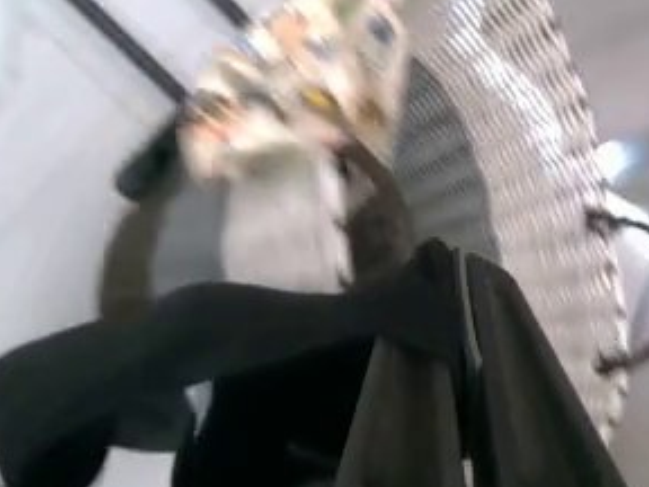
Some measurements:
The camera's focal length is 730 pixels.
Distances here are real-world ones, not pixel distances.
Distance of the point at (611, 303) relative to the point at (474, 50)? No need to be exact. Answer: 269 mm
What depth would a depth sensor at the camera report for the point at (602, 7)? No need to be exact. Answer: 1087 mm
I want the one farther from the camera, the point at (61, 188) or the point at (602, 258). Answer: The point at (61, 188)
